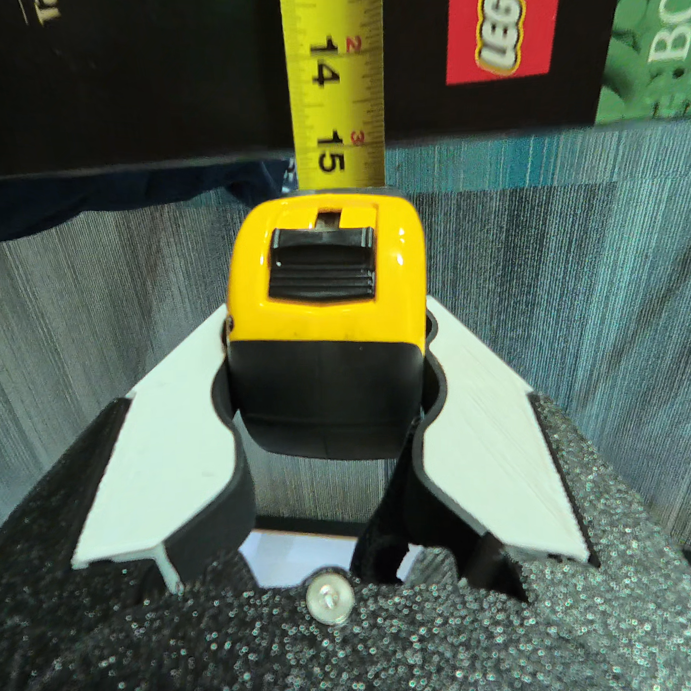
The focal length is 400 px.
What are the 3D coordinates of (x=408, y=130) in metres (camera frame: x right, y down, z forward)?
(0.020, -0.070, 0.130)

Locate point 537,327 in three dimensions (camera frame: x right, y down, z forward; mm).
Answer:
(421, -43, 898)

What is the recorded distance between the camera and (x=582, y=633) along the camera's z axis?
0.171 feet

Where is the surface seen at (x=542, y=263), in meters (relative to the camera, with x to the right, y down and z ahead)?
(0.406, -0.171, 0.841)

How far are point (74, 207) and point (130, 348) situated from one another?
83.5 centimetres

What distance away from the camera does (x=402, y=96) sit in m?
0.13

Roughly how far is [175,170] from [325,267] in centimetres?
44.9

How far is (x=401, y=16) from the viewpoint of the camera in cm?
11.7

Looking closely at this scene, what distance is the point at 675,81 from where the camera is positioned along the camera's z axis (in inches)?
4.60

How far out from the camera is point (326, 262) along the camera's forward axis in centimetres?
9.3

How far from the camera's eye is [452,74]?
0.12 metres

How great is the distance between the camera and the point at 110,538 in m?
0.06

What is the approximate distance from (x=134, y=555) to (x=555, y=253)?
3.018 ft

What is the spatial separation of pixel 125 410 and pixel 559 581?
84 mm

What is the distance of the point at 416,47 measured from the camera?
0.12 metres

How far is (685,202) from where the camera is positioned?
75.7 cm

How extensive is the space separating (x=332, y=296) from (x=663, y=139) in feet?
3.00
